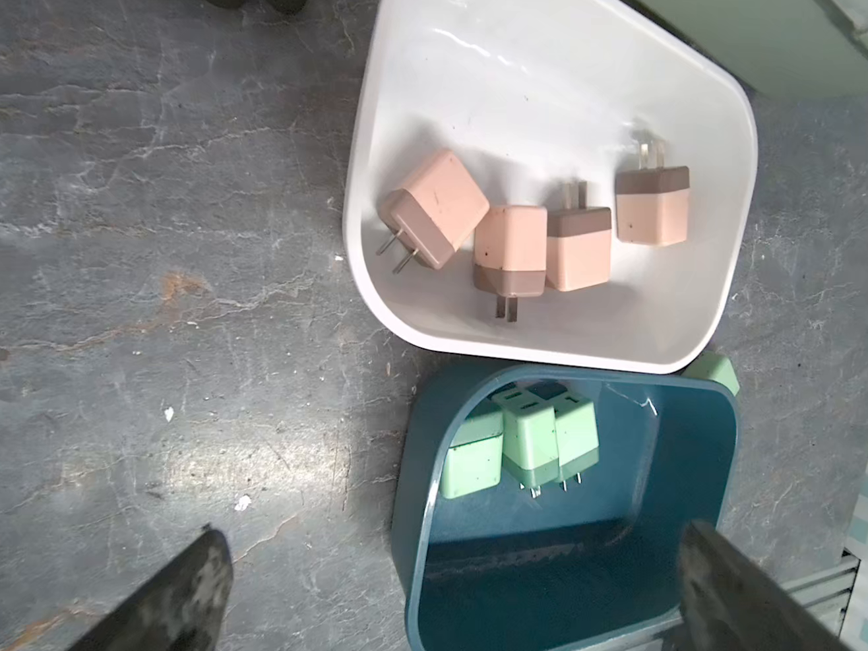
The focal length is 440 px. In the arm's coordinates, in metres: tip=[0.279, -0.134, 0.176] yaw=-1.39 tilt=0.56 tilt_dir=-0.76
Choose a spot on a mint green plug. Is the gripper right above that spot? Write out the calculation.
Mint green plug: pixel (529, 454)
Where the gripper would land: (310, 376)
Error right in the image ≈ 0.125 m
Error up in the image ≈ -0.055 m
Image right, in the arm's axes = (cos(yaw), sin(yaw)) = (cos(-1.39), sin(-1.39)) = (0.180, -0.984)
Image up, in the arm's axes = (-sin(yaw), cos(yaw)) = (0.984, 0.180)
Move = error right × image right + error up × image up = 0.125 × (0.180, -0.984) + (-0.055) × (0.984, 0.180) = (-0.032, -0.133) m
Goal = tip + move = (0.279, -0.134) + (-0.032, -0.133) = (0.247, -0.267) m
Length of the move = √((-0.032)² + (-0.133)²) = 0.137 m
Lined up (within 0.02 m)? 0.137 ≥ 0.02, so no
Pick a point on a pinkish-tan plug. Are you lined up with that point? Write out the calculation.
Pinkish-tan plug: pixel (432, 212)
Where the gripper would land: (310, 376)
Error right in the image ≈ 0.058 m
Error up in the image ≈ 0.081 m
Image right, in the arm's axes = (cos(yaw), sin(yaw)) = (cos(-1.39), sin(-1.39)) = (0.180, -0.984)
Image up, in the arm's axes = (-sin(yaw), cos(yaw)) = (0.984, 0.180)
Move = error right × image right + error up × image up = 0.058 × (0.180, -0.984) + 0.081 × (0.984, 0.180) = (0.090, -0.042) m
Goal = tip + move = (0.279, -0.134) + (0.090, -0.042) = (0.369, -0.176) m
Length of the move = √(0.090² + (-0.042)²) = 0.099 m
Lined up (within 0.02 m)? 0.099 ≥ 0.02, so no
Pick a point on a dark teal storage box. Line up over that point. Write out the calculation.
Dark teal storage box: pixel (529, 578)
Where the gripper would land: (310, 376)
Error right in the image ≈ 0.140 m
Error up in the image ≈ -0.152 m
Image right, in the arm's axes = (cos(yaw), sin(yaw)) = (cos(-1.39), sin(-1.39)) = (0.180, -0.984)
Image up, in the arm's axes = (-sin(yaw), cos(yaw)) = (0.984, 0.180)
Move = error right × image right + error up × image up = 0.140 × (0.180, -0.984) + (-0.152) × (0.984, 0.180) = (-0.124, -0.165) m
Goal = tip + move = (0.279, -0.134) + (-0.124, -0.165) = (0.155, -0.299) m
Length of the move = √((-0.124)² + (-0.165)²) = 0.206 m
Lined up already (within 0.02 m)? 0.206 ≥ 0.02, so no
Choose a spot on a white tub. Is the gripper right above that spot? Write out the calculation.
White tub: pixel (516, 72)
Where the gripper would land: (310, 376)
Error right in the image ≈ 0.120 m
Error up in the image ≈ 0.158 m
Image right, in the arm's axes = (cos(yaw), sin(yaw)) = (cos(-1.39), sin(-1.39)) = (0.180, -0.984)
Image up, in the arm's axes = (-sin(yaw), cos(yaw)) = (0.984, 0.180)
Move = error right × image right + error up × image up = 0.120 × (0.180, -0.984) + 0.158 × (0.984, 0.180) = (0.177, -0.090) m
Goal = tip + move = (0.279, -0.134) + (0.177, -0.090) = (0.456, -0.224) m
Length of the move = √(0.177² + (-0.090)²) = 0.199 m
Lined up (within 0.02 m)? 0.199 ≥ 0.02, so no
